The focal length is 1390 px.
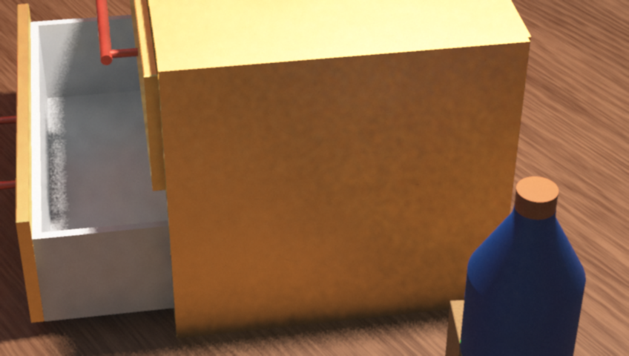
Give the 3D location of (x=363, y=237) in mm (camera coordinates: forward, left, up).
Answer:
(1276, -45, -55)

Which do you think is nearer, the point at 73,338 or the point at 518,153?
the point at 73,338

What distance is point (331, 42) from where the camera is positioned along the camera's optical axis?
1.172 m

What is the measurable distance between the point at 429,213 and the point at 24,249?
0.367 meters

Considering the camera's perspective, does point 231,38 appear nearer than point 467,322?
No

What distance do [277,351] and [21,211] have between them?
26.9 centimetres

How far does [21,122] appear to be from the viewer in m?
1.352

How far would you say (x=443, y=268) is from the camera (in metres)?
1.316

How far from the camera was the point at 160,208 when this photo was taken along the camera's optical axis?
4.723 ft

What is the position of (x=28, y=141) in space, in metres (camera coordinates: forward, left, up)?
(1.328, 0.273, 0.035)

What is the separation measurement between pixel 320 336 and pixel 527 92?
1.602 feet

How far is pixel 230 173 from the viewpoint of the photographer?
1.207m

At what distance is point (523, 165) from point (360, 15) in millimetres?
401

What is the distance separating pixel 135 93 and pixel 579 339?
600 millimetres

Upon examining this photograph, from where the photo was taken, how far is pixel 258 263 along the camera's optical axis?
4.179 ft

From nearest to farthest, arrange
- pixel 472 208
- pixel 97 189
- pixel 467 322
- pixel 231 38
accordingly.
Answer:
pixel 467 322, pixel 231 38, pixel 472 208, pixel 97 189

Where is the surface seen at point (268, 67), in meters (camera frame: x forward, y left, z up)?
(1.148, 0.038, 0.091)

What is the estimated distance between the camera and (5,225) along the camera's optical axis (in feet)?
4.741

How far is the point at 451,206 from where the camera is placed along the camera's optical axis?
1.271 m

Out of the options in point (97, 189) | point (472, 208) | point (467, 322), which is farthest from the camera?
point (97, 189)

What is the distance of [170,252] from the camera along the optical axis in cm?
125.0

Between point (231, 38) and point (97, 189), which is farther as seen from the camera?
point (97, 189)

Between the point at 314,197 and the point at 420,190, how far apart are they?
0.097 m
